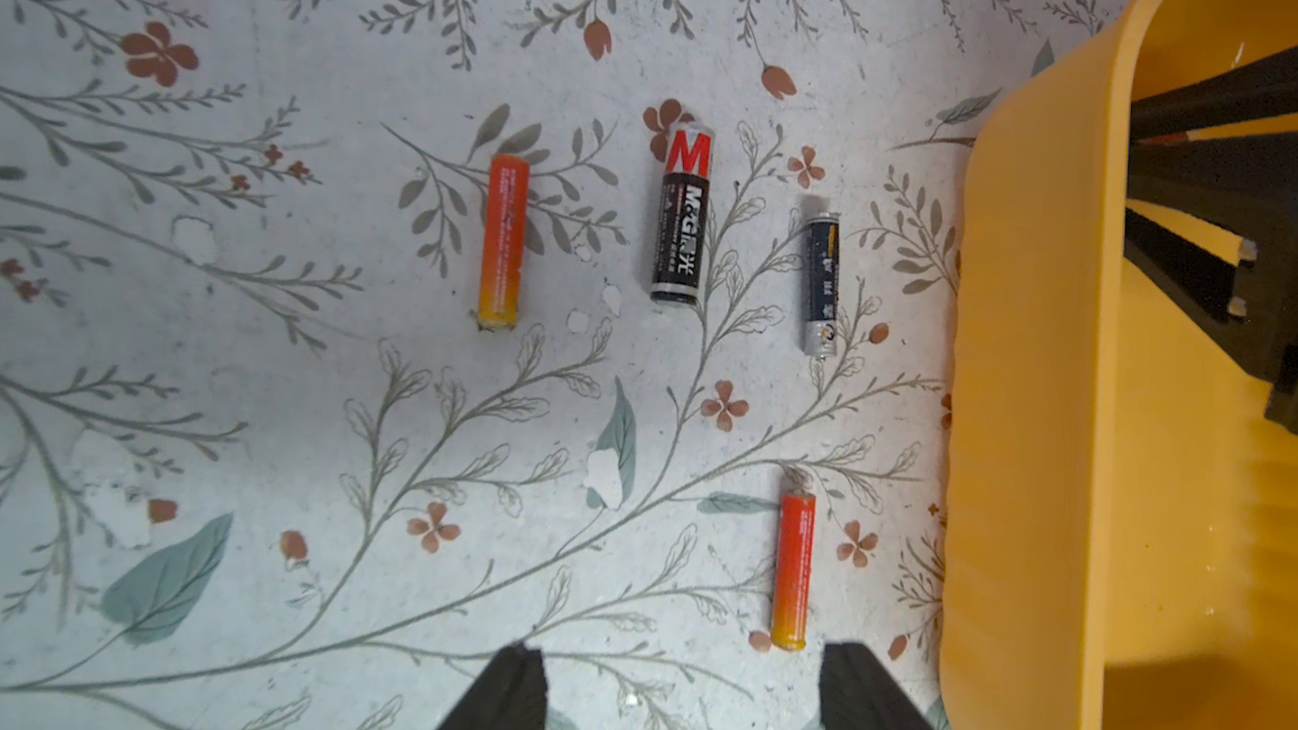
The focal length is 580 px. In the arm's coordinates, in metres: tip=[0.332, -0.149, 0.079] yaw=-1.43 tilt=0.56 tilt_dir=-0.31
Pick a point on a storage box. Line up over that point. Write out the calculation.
Storage box: at (1029, 371)
Going straight down, the gripper lands at: (630, 538)
Offset right in the image ~ 0.100 m
Offset up in the image ~ 0.044 m
Image right, in the arm's axes = (cos(yaw), sin(yaw)) = (cos(-1.43), sin(-1.43)) = (0.140, -0.990)
Image up, in the arm's axes = (-sin(yaw), cos(yaw)) = (0.990, 0.140)
Move = offset right * image right + offset up * image up = 0.100 * (0.140, -0.990) + 0.044 * (0.990, 0.140) = (0.058, -0.093) m
New position = tip + move = (0.332, -0.149) + (0.058, -0.093) = (0.390, -0.242) m
Distance to move = sqrt(0.058**2 + (-0.093)**2) = 0.110 m
Lined up to begin with (within 0.02 m)? 0.110 >= 0.02, so no
